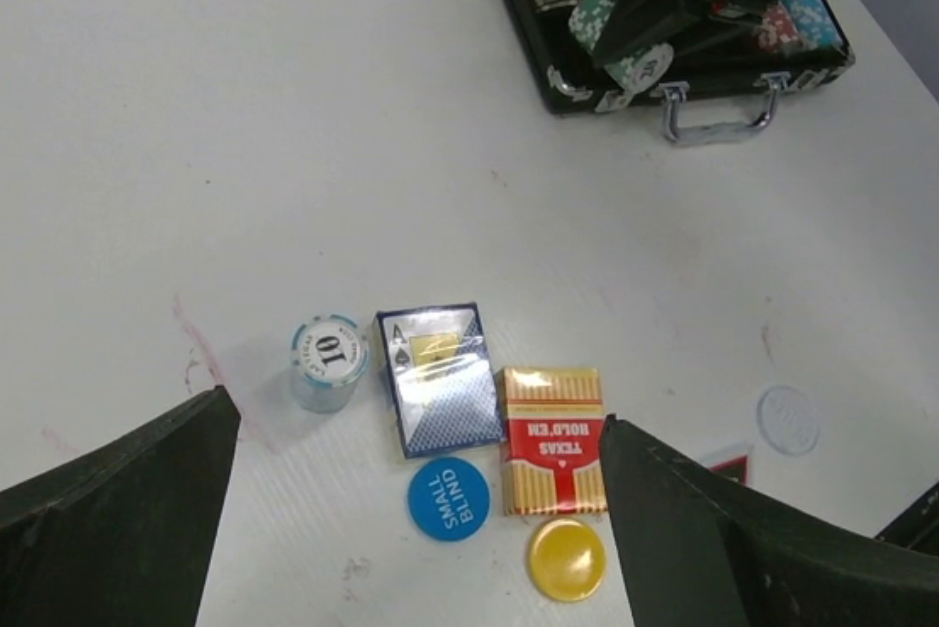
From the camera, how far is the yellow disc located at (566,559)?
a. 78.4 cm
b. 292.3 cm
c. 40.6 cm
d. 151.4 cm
c.
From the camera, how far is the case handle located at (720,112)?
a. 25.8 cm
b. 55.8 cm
b.
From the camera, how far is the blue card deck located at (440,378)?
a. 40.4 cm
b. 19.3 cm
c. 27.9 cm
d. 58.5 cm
a.
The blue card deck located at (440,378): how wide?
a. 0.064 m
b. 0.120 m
a.
